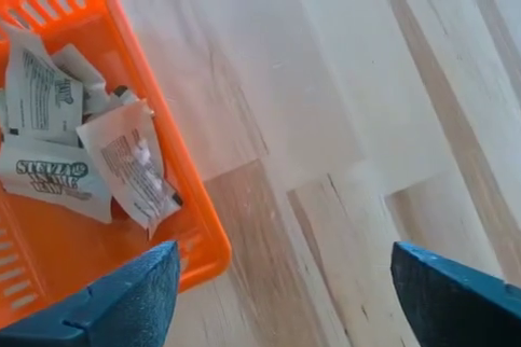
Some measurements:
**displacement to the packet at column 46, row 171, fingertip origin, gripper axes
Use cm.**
Left by 10.9 cm, then up by 0.9 cm, then forward by 6.1 cm

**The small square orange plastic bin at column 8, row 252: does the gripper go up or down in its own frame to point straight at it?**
Down

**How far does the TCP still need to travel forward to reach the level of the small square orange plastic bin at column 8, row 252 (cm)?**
4.6 cm

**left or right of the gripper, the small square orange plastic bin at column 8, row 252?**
Left

